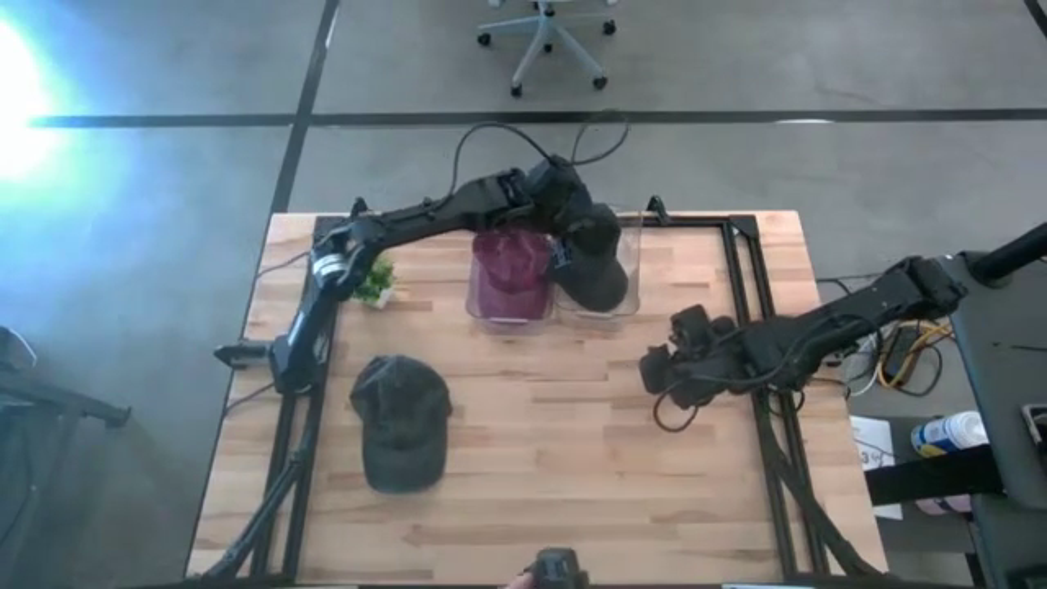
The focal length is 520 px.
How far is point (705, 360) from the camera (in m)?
0.740
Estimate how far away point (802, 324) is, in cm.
68.8
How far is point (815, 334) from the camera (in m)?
0.679
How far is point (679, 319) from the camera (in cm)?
80.5
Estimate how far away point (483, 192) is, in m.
0.764
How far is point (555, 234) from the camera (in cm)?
90.7
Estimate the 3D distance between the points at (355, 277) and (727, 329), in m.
0.592
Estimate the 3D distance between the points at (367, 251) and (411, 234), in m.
0.065
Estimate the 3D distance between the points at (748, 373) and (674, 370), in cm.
10.5
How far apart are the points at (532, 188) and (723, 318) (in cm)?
39.0
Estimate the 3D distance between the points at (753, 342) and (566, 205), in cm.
35.4
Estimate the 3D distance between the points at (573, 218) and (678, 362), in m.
0.287
